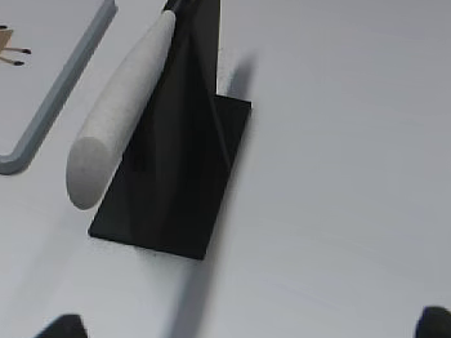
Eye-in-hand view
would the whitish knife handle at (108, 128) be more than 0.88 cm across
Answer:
yep
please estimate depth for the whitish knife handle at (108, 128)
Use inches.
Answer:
11 in
